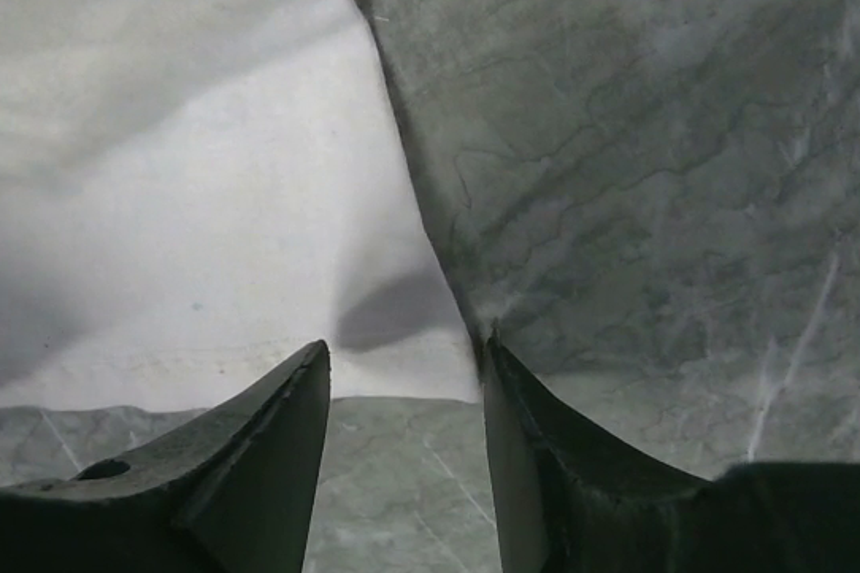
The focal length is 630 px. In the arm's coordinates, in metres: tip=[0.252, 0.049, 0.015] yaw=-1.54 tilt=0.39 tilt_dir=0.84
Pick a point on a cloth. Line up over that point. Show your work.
Cloth: pixel (162, 196)
Spot straight below the gripper: (413, 341)
Offset right in the picture ≈ -0.061 m
Offset up in the picture ≈ 0.033 m
Picture right, in the arm's axes = (cos(yaw), sin(yaw)) = (cos(-1.54), sin(-1.54)) = (0.031, -1.000)
Picture up, in the arm's axes = (-sin(yaw), cos(yaw)) = (1.000, 0.031)
Move = offset right * picture right + offset up * picture up = -0.061 * (0.031, -1.000) + 0.033 * (1.000, 0.031) = (0.031, 0.062) m
Goal = tip + move = (0.252, 0.049) + (0.031, 0.062) = (0.283, 0.111) m
Length of the move = sqrt(0.031^2 + 0.062^2) = 0.069 m
Lined up to begin with (within 0.02 m)? 0.069 >= 0.02, so no
